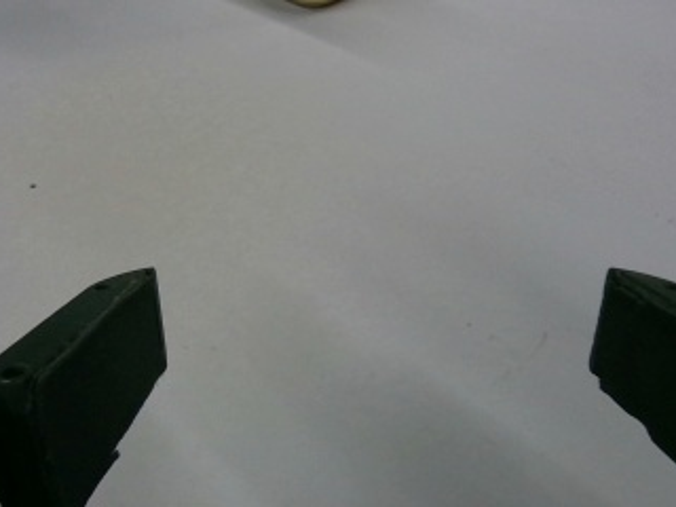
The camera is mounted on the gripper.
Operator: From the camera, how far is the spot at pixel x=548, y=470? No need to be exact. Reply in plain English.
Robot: Looks like 124 mm.
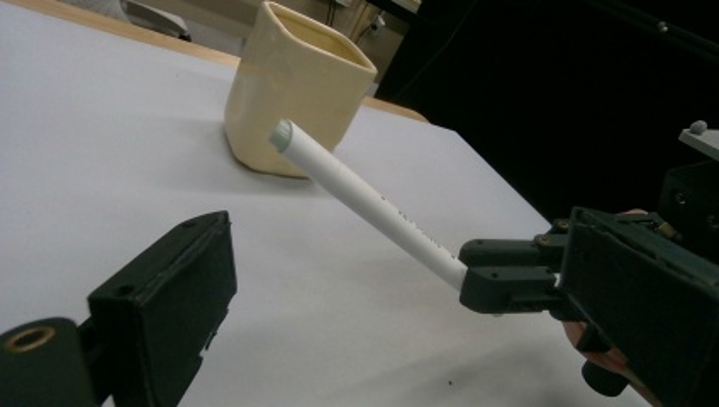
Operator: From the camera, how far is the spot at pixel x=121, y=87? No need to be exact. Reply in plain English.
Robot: Looks like 296 mm.
